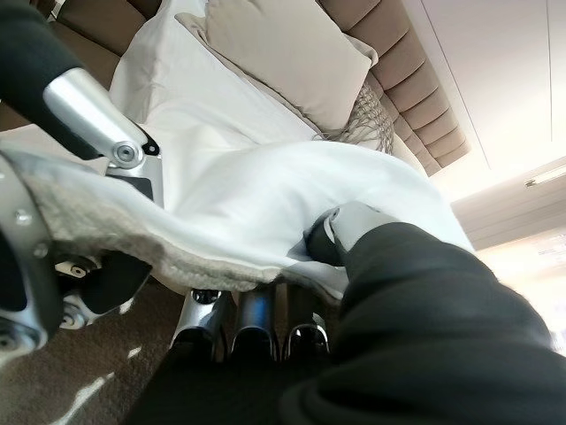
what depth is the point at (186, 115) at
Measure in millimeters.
About 513 millimeters from the camera.
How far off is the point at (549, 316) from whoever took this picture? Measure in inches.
91.8 inches.
